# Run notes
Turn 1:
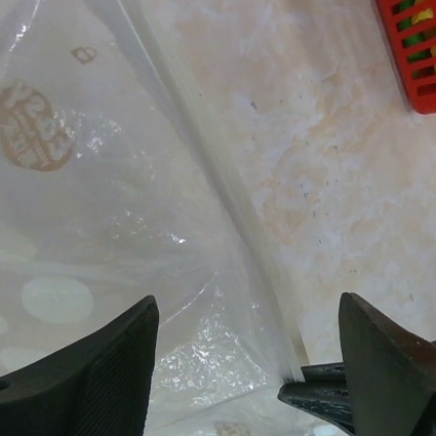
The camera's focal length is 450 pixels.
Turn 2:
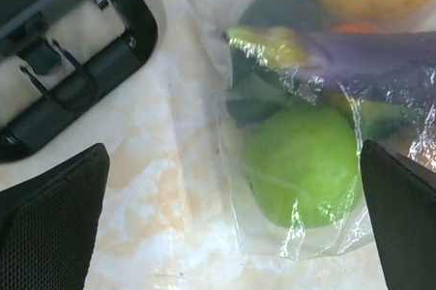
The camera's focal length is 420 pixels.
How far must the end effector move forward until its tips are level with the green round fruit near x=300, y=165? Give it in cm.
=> roughly 4.1 cm
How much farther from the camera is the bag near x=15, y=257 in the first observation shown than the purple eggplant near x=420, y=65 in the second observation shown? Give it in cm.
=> 3.9 cm
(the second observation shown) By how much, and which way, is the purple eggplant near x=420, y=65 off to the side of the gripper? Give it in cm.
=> 10.2 cm right
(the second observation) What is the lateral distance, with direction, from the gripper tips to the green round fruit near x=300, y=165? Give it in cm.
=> 3.5 cm right
